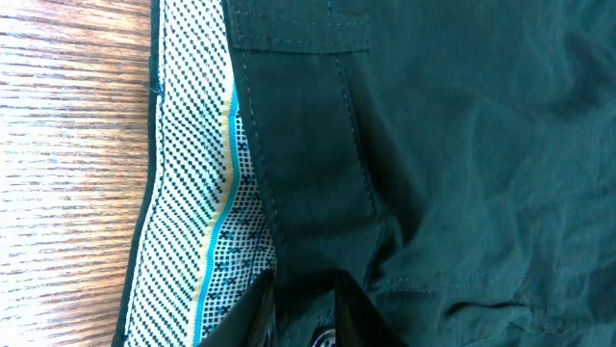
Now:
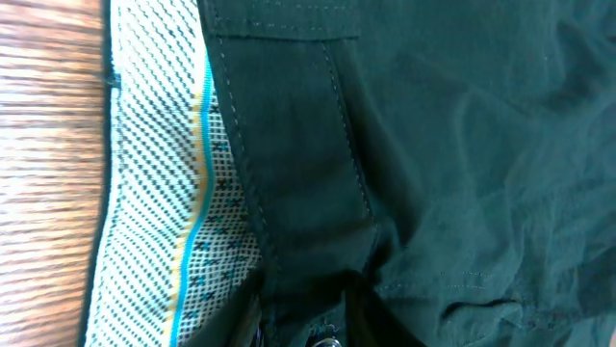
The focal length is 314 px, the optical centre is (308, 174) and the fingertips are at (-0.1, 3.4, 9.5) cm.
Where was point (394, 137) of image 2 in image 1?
[401, 142]
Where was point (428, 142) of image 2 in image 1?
[434, 147]
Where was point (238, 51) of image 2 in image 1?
[258, 63]
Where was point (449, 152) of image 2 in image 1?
[455, 157]
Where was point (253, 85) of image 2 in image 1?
[270, 92]
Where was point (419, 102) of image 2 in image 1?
[425, 110]
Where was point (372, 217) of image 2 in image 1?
[376, 215]
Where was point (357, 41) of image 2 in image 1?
[368, 54]
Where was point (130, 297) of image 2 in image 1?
[164, 276]
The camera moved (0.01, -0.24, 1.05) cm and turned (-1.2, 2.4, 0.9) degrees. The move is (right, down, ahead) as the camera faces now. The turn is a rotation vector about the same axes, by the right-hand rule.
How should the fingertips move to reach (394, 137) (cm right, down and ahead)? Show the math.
Match in image 1: (401, 142)
Lens distortion: small
Without the rotation = (401, 142) rotated by (1.2, -2.4, -0.9) degrees = (387, 134)
Parallax in x = 387 - 394 = -7 px, too small to triangulate
Depth ≈ 11.3 cm
Right of the camera = (x - centre x) · depth / focal length = (394 - 308) · 11.3 / 314 = 3.1 cm
Down from the camera = (y - centre y) · depth / focal length = (137 - 174) · 11.3 / 314 = -1.3 cm
Offset = (right, down, depth) - fingertips = (3.1, -1.3, 11.3) - (-0.1, 3.4, 9.5) = (3.2, -4.7, 1.8) cm
Between the fingers? no
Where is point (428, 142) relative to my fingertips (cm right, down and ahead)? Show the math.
Match in image 1: (434, 147)
Lens distortion: small
Without the rotation = (434, 147) rotated by (1.2, -2.4, -0.9) degrees = (419, 139)
Parallax in x = 419 - 428 = -9 px, too small to triangulate
Depth ≈ 12.3 cm
Right of the camera = (x - centre x) · depth / focal length = (428 - 308) · 12.3 / 314 = 4.7 cm
Down from the camera = (y - centre y) · depth / focal length = (142 - 174) · 12.3 / 314 = -1.3 cm
Offset = (right, down, depth) - fingertips = (4.7, -1.3, 12.3) - (-0.1, 3.4, 9.5) = (4.8, -4.7, 2.8) cm
Between the fingers? no
